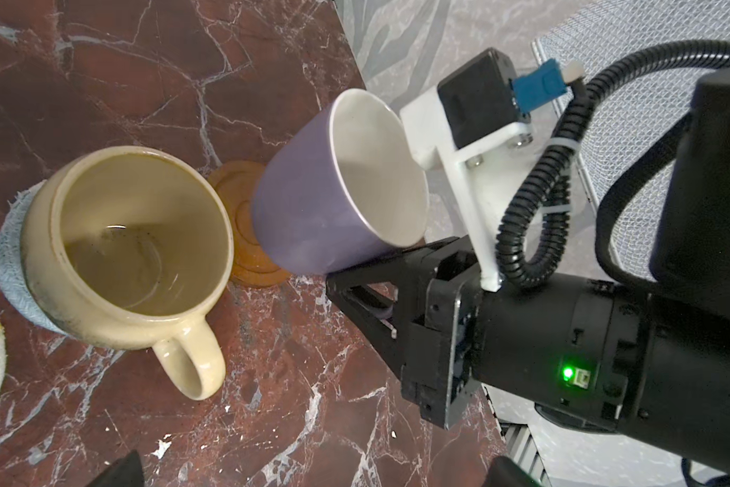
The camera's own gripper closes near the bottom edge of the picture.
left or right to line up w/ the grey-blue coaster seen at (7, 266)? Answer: Left.
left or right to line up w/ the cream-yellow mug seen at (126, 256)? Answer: Left.
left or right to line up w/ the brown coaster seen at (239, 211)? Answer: Left.
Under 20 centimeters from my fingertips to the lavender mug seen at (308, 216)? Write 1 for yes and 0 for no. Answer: 1
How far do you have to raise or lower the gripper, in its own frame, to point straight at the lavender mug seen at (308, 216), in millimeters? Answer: Up by 26 millimeters.
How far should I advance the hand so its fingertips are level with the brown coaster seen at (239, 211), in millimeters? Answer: 242 millimeters.
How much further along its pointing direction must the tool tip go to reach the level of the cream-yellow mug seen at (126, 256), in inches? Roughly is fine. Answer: 7 inches.
